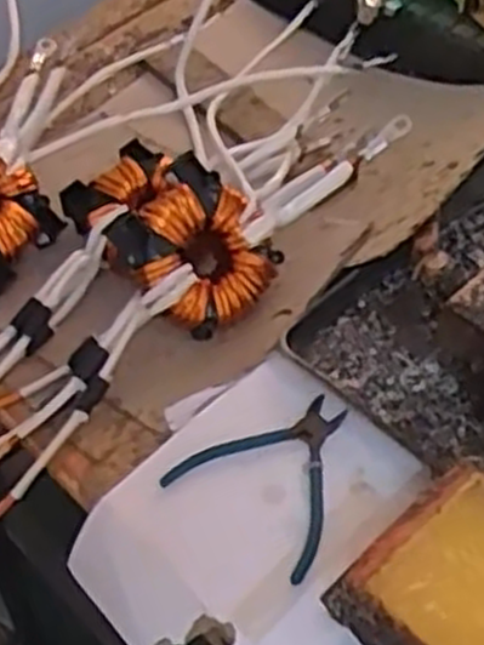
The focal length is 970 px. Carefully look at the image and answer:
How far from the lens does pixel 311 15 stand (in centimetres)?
105.0

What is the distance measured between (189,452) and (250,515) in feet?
0.213

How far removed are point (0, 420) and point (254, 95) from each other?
17.18 inches

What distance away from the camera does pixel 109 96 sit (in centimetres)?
103.8

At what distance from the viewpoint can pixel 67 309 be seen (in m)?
0.843

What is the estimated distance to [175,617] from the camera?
652 millimetres

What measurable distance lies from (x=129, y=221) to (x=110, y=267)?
0.239 ft

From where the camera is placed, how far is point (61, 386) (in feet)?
2.574

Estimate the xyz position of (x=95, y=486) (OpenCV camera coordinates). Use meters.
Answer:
(-0.112, 0.126, 0.730)

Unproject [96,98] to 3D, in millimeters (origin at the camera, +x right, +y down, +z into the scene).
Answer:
(-157, -240, 1034)

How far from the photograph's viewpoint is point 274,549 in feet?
2.227

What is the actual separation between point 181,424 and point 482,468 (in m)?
0.228

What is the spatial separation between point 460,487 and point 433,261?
225mm

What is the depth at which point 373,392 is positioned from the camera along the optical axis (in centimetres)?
76.3

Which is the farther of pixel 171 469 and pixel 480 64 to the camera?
pixel 480 64

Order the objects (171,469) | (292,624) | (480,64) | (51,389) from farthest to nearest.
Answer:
1. (480,64)
2. (51,389)
3. (171,469)
4. (292,624)

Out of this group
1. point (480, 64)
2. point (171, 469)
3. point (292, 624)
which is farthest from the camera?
point (480, 64)

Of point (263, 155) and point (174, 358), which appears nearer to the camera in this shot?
point (174, 358)

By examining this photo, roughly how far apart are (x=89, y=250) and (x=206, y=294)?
0.386 ft

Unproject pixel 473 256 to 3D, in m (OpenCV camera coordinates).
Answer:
(0.200, -0.057, 0.861)

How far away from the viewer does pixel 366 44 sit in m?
1.004

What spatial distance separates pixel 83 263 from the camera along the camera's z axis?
840mm

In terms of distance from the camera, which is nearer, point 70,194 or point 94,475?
point 94,475
